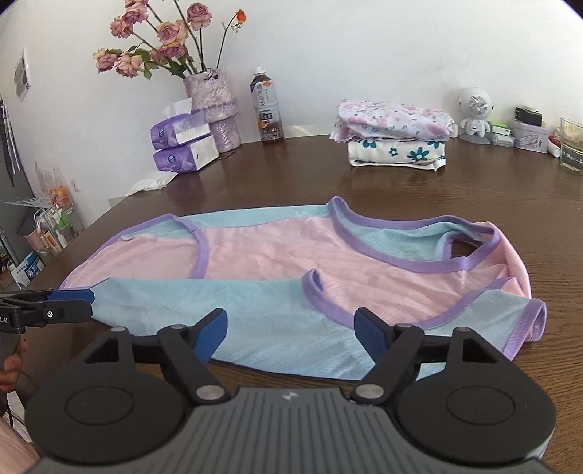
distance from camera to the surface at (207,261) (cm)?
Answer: 28.5 cm
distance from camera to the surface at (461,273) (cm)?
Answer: 18.9 cm
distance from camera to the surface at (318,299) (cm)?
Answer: 19.9 cm
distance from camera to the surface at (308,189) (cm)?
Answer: 40.2 cm
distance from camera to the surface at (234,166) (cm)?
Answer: 58.0 cm
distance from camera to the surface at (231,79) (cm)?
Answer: 67.0 cm
